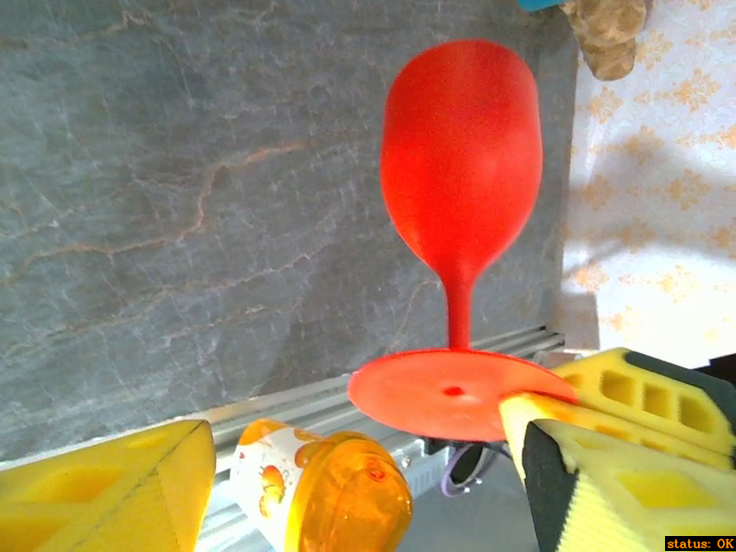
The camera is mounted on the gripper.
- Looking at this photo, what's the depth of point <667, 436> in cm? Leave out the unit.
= 13.8
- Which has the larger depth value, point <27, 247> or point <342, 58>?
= point <342, 58>
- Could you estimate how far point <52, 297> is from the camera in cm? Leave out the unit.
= 23.9
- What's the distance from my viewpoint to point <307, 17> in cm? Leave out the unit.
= 33.9
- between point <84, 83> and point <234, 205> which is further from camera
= point <234, 205>
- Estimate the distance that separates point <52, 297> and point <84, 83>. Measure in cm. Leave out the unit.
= 11.6
